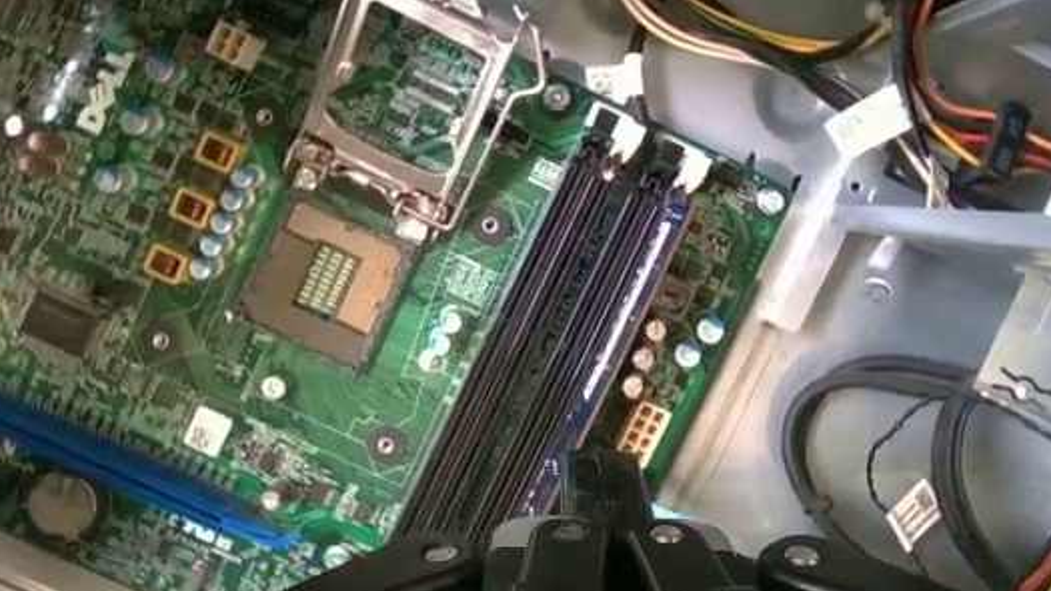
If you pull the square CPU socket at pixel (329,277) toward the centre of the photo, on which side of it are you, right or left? Right
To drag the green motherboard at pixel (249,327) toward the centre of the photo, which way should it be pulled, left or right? Right
